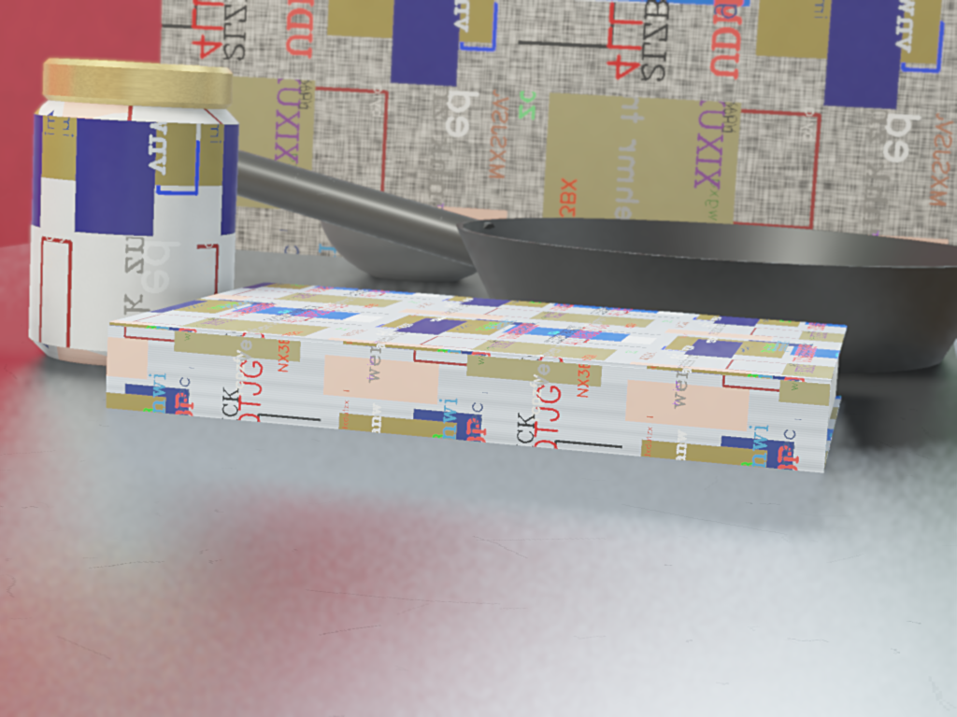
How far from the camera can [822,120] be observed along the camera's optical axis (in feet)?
4.21

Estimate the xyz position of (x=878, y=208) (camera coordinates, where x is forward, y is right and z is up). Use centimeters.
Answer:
(128.2, 26.3, 9.9)

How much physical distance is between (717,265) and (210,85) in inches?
7.94

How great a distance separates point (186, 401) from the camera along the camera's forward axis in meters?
0.60

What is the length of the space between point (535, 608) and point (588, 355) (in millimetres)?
196

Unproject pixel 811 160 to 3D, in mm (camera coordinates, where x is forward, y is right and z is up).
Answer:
(1287, 220, 131)

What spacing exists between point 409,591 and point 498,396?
0.18 metres

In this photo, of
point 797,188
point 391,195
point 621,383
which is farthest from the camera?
point 797,188

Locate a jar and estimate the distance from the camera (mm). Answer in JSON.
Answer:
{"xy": [128, 197], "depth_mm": 677}

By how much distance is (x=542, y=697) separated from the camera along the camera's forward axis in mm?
335

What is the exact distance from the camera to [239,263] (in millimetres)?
1107

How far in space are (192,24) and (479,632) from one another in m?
1.05

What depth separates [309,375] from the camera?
587 mm

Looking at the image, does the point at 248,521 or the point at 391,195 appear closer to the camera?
the point at 248,521

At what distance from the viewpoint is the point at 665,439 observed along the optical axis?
1.859ft

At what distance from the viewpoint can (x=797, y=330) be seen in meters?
0.68

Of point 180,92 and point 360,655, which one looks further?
point 180,92

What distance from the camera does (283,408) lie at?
59.1cm
